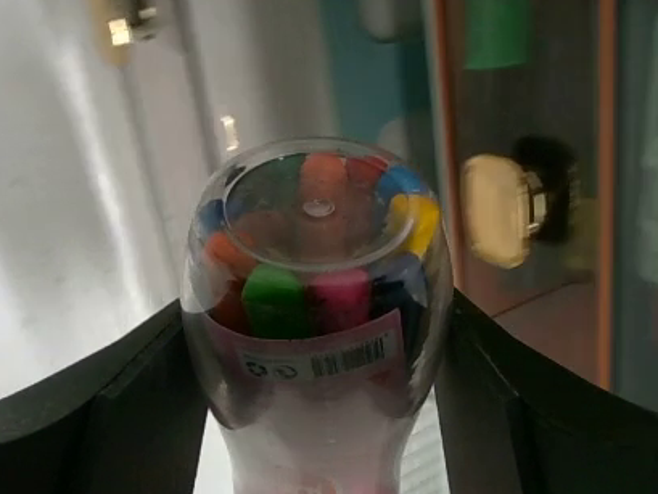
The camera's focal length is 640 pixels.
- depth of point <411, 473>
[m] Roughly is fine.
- 0.41 meters
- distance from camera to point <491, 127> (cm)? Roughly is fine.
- 22 centimeters
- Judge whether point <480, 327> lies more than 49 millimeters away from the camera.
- Yes
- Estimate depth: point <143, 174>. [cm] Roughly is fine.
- 27 centimeters
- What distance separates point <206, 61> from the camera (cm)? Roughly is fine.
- 27 centimeters
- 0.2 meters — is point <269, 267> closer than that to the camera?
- Yes
